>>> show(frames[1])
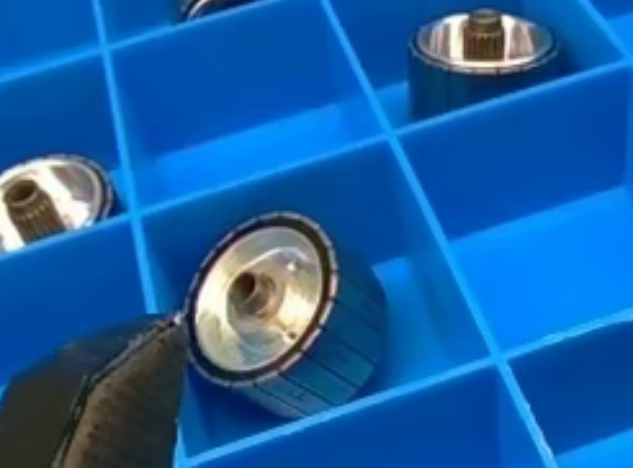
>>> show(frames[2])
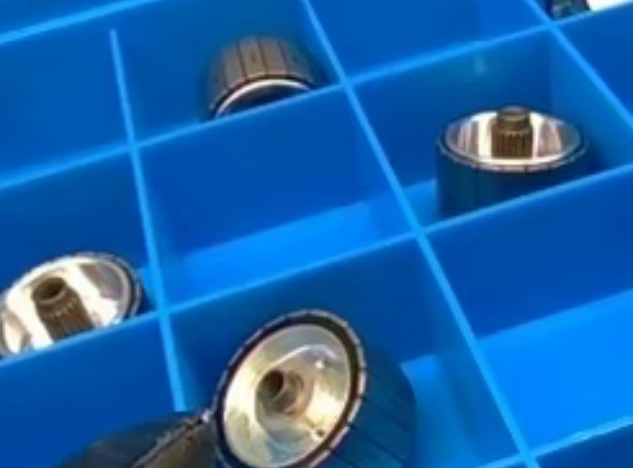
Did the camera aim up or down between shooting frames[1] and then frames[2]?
up
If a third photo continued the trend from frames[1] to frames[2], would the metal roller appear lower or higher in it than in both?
lower
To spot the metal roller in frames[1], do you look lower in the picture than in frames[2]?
no
